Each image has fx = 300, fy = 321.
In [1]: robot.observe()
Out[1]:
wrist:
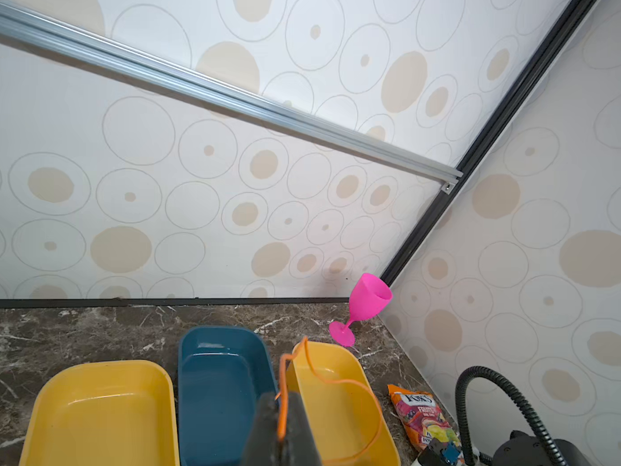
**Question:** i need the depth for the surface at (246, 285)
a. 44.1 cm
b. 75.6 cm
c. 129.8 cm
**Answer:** b.

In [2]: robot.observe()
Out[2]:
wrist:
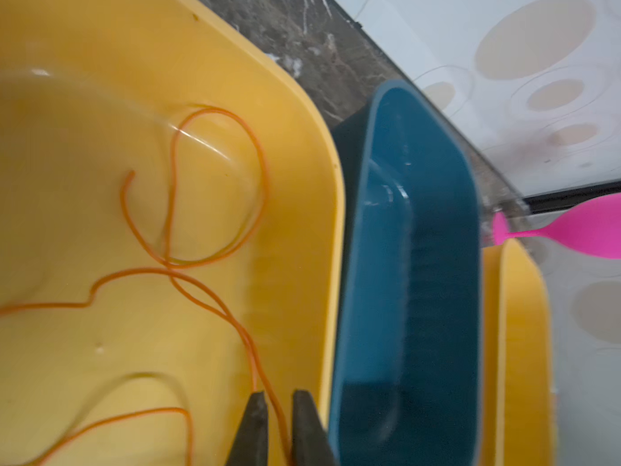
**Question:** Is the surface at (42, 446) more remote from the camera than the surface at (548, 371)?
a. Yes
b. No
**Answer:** b.

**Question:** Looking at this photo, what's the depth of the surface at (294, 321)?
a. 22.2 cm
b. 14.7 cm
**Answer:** b.

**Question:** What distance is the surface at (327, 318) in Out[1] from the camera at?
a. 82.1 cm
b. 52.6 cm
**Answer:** a.

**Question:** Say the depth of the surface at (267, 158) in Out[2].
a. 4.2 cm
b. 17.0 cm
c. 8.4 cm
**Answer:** b.

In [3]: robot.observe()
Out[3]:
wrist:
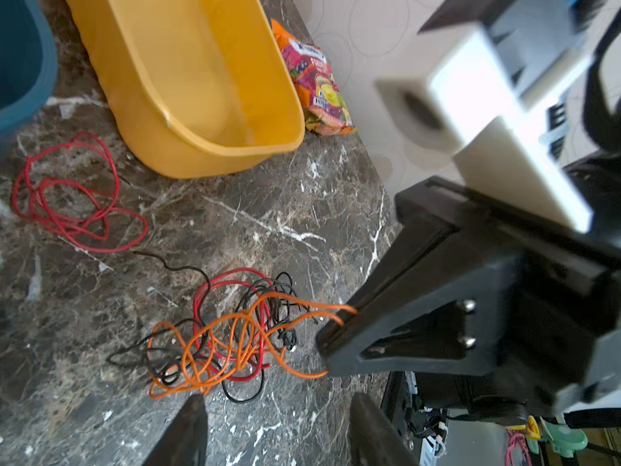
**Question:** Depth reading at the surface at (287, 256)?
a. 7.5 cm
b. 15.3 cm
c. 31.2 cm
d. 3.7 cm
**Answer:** c.

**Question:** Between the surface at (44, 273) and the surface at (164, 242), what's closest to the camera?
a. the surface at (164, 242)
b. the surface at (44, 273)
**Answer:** b.

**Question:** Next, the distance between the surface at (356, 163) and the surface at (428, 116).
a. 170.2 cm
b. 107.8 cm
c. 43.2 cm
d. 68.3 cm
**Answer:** c.

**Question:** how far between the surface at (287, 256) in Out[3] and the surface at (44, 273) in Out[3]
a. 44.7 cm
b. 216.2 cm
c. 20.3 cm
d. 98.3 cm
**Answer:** c.

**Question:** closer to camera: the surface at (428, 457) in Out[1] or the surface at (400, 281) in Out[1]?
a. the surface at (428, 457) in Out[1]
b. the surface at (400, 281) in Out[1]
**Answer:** a.

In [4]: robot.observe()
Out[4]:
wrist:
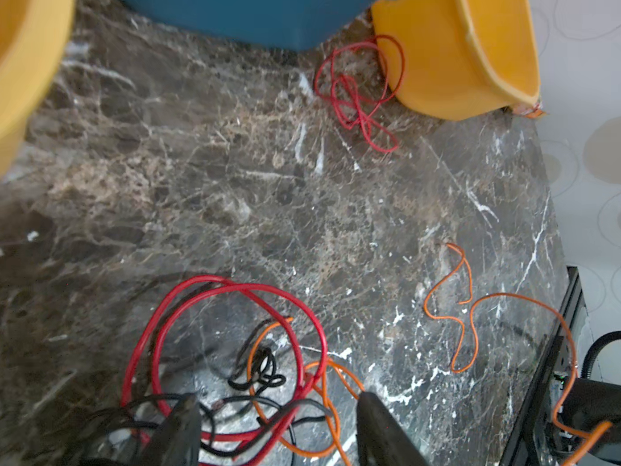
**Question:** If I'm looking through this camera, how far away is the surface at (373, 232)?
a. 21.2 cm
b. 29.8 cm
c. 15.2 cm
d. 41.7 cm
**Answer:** a.

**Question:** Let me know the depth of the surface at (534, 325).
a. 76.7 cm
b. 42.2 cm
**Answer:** b.

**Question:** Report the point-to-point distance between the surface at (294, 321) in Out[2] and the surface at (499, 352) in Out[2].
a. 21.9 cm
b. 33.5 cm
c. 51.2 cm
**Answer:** a.

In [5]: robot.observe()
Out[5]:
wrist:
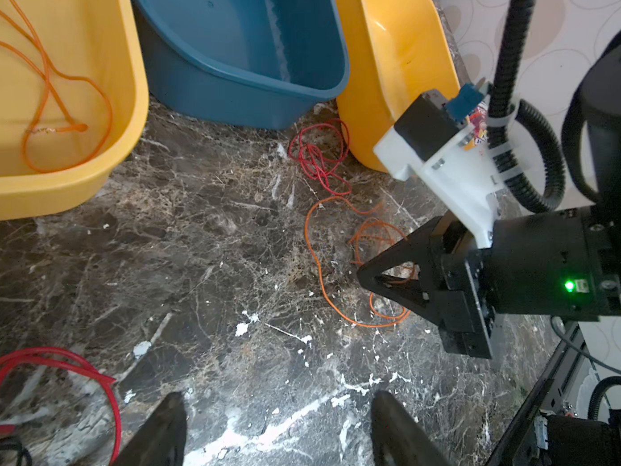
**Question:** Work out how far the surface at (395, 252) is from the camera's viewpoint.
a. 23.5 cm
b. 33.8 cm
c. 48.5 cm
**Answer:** a.

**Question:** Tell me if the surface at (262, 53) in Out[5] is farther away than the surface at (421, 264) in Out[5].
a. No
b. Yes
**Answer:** b.

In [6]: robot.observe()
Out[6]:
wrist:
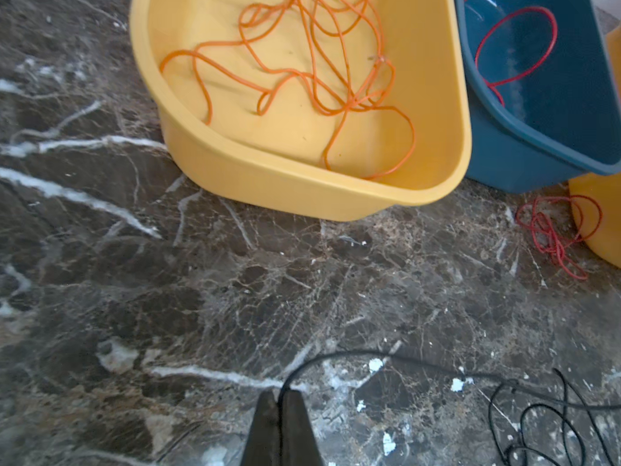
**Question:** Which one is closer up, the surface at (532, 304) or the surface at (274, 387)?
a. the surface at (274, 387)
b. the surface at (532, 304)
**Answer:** a.

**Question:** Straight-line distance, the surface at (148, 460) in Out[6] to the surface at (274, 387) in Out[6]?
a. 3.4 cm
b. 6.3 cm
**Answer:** b.

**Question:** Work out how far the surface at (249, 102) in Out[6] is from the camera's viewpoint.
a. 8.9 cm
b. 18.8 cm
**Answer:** b.

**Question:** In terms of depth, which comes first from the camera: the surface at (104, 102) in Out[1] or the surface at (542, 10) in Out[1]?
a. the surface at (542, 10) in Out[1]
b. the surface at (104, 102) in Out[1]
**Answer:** b.

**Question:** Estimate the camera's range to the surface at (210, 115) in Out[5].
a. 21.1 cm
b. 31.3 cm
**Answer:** a.

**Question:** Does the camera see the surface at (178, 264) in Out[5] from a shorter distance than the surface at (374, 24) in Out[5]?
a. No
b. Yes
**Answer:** b.

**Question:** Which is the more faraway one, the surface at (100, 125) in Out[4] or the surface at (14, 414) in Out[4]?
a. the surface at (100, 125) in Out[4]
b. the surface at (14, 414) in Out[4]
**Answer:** a.

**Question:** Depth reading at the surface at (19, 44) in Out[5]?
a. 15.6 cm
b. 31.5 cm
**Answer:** a.

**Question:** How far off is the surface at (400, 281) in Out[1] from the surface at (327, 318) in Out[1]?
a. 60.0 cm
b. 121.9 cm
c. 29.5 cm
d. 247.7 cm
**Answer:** c.

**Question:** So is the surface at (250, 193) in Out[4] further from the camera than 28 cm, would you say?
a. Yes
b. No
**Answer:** b.

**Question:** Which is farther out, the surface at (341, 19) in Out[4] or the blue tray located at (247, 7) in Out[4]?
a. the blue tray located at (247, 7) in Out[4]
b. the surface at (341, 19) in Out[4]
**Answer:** b.

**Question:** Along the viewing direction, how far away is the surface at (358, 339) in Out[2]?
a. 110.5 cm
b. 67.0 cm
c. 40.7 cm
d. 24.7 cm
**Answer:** d.

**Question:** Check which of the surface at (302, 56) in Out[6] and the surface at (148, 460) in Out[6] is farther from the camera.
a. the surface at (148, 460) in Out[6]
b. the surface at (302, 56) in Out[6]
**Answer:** b.

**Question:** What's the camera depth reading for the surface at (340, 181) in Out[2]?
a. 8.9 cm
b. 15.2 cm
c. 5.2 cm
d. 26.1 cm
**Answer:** b.

